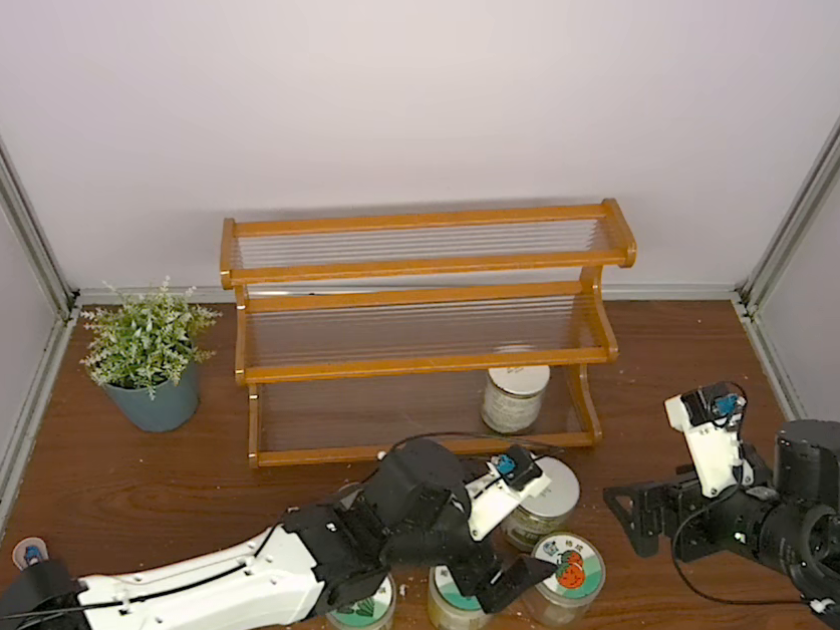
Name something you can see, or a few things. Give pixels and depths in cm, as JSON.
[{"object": "potted green plant", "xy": [146, 352], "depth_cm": 96.5}]
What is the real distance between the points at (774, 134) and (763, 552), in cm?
71.1
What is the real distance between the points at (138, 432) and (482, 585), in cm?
58.5
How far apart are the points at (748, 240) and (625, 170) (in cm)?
27.2
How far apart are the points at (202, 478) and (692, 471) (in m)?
0.66
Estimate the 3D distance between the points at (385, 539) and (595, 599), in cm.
35.3
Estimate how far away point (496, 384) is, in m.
0.98
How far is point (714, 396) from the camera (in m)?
0.61
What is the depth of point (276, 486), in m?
1.01
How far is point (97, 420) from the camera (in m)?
1.08
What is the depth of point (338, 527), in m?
0.62
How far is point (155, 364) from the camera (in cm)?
96.5
